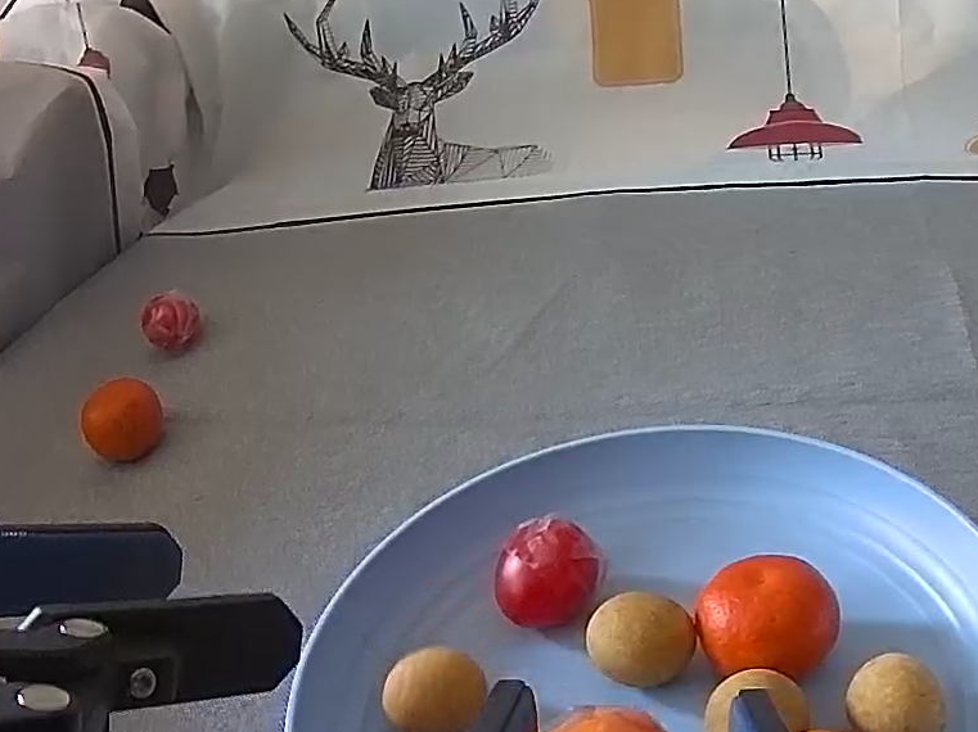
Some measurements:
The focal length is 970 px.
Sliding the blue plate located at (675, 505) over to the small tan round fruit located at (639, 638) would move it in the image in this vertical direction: down.
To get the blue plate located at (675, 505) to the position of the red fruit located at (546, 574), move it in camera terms 38 millimeters left, 19 millimeters down and 35 millimeters back.
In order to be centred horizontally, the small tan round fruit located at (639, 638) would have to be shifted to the left.
